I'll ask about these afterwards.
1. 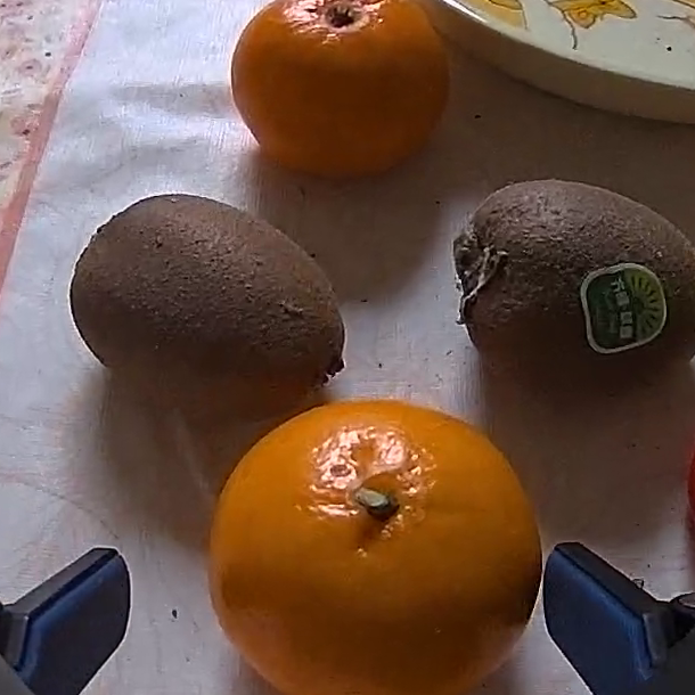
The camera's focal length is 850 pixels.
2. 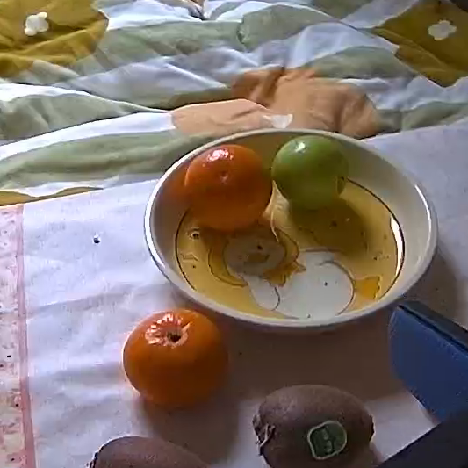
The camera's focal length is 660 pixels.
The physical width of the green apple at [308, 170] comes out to 54 mm.
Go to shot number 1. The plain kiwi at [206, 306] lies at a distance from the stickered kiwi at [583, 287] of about 79 mm.
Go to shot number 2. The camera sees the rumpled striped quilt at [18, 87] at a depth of 1003 mm.
